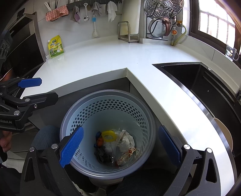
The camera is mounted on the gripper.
Input: Order the white L-shaped counter seen at (105, 58) and the grey perforated trash basket seen at (150, 118) by distance to the camera: which is closest?
Output: the grey perforated trash basket
Input: Could you check if the yellow-green pouch seen at (55, 46) is closer to the camera than 0.4 metres?
Output: nope
Input: Is the spot at pixel (185, 100) or is the spot at pixel (177, 38) the farther one from the camera?
Output: the spot at pixel (177, 38)
Input: Need depth of the spot at pixel (63, 149) from the camera.
Output: 0.064 metres
Input: Tell me: the spot at pixel (64, 92) or the spot at pixel (187, 125), which is nearer the camera?
Output: the spot at pixel (187, 125)
